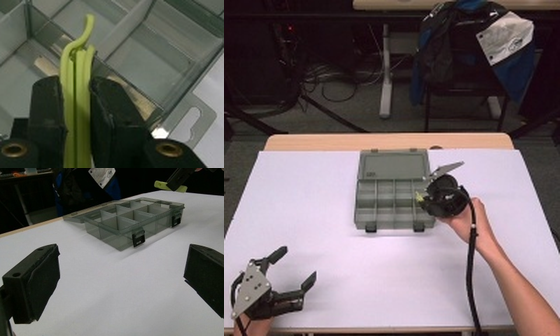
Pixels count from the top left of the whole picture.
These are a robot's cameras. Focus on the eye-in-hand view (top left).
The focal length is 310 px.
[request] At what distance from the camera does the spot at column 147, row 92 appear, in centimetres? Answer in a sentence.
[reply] The scene depth at the spot at column 147, row 92 is 20.3 centimeters.
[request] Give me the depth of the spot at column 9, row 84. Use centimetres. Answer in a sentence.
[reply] Measured from the camera, the spot at column 9, row 84 is 18.6 centimeters away.
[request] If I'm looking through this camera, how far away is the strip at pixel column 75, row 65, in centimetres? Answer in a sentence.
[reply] The camera sees the strip at pixel column 75, row 65 at a depth of 8.7 centimeters.
